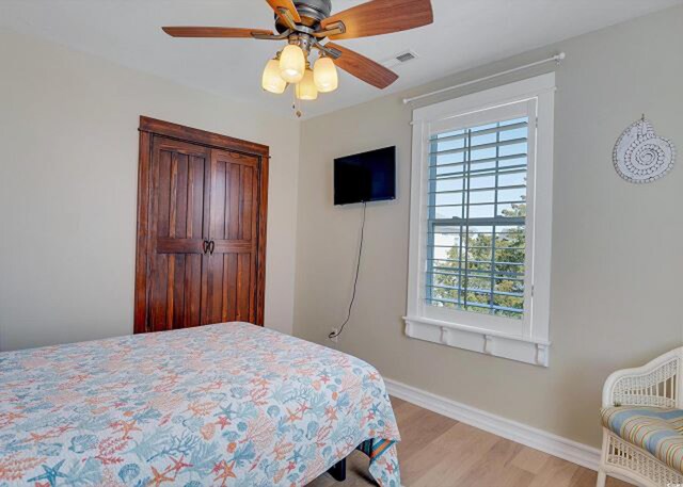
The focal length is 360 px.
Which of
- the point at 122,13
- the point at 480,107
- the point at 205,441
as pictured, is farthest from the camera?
the point at 480,107

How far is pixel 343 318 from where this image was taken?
3441 mm

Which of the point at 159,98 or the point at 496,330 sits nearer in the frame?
the point at 496,330

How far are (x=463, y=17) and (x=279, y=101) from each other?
1875mm

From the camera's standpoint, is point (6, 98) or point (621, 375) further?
point (6, 98)

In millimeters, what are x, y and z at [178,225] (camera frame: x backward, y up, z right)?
(-3021, 152, -1364)

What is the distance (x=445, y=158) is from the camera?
2.74m

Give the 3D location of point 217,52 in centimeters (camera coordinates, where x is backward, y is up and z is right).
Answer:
(-253, 134, -87)

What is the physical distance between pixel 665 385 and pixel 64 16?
3.85 m

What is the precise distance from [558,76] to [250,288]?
298 centimetres

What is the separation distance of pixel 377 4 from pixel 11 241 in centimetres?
258

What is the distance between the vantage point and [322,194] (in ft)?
12.1

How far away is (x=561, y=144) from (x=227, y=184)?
2.65 meters

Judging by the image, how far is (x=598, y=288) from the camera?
2.08 metres

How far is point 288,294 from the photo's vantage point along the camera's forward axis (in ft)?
12.7

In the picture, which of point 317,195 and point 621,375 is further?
point 317,195

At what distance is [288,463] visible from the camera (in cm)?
137

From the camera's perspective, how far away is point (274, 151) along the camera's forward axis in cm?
370

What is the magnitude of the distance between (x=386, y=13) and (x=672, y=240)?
183cm

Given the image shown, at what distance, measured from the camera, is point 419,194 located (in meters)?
2.87

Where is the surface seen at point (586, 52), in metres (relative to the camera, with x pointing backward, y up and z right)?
(-2.14, 1.14, 1.46)

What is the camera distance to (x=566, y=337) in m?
2.18

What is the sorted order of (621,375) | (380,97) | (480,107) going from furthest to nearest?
(380,97)
(480,107)
(621,375)
